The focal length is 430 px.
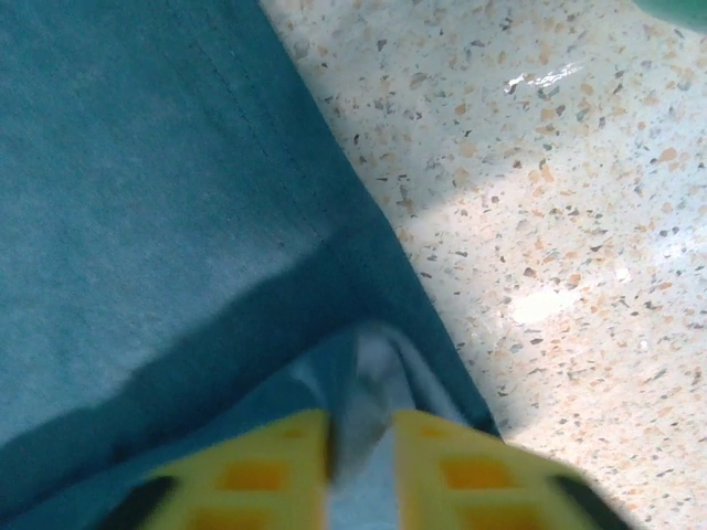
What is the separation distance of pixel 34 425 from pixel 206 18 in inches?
5.60

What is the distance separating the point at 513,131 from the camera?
4.38 inches

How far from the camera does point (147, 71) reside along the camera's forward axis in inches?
4.16

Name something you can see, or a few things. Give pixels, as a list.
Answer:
- t-shirt [370, 375]

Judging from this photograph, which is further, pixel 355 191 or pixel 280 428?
pixel 355 191

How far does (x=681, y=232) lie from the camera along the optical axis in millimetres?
122

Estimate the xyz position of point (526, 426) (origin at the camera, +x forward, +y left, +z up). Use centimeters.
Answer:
(15.0, -6.0, -5.5)

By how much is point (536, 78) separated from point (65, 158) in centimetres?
12.3

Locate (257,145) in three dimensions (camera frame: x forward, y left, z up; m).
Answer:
(0.113, 0.025, 0.032)

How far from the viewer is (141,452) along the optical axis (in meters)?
0.15

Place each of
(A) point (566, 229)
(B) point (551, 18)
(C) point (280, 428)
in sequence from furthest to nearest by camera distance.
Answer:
(A) point (566, 229)
(B) point (551, 18)
(C) point (280, 428)

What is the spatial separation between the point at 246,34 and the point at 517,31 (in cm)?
6.5

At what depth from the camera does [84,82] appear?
0.350 feet

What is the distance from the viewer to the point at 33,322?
132 millimetres

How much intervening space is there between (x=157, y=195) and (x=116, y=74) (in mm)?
31

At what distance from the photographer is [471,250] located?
12.4 centimetres

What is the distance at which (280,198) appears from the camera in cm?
11.8

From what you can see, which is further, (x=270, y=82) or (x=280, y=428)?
(x=270, y=82)
